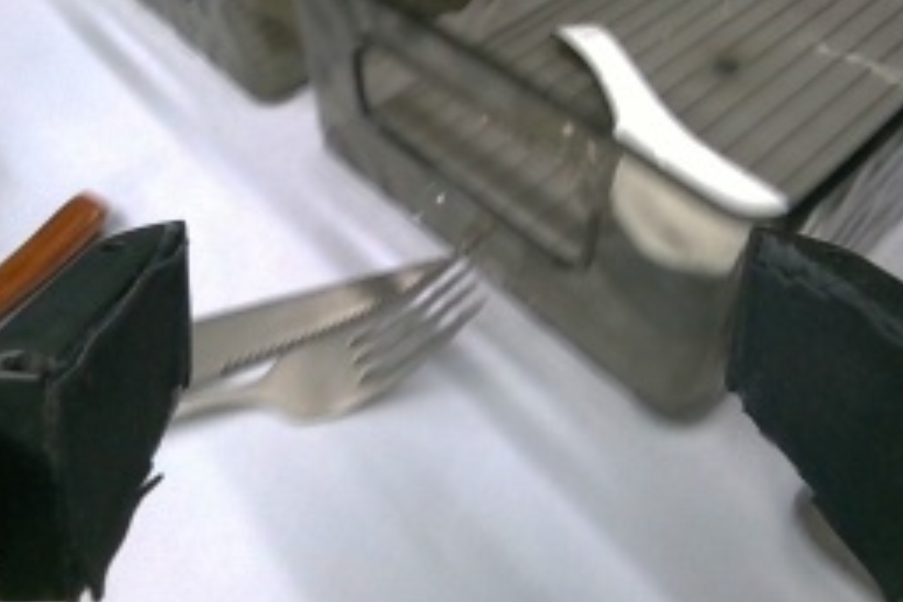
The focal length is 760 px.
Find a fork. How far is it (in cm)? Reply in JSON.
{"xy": [351, 362], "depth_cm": 20.0}
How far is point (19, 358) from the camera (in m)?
0.062
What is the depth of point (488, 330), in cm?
20.6
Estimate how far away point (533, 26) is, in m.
0.299
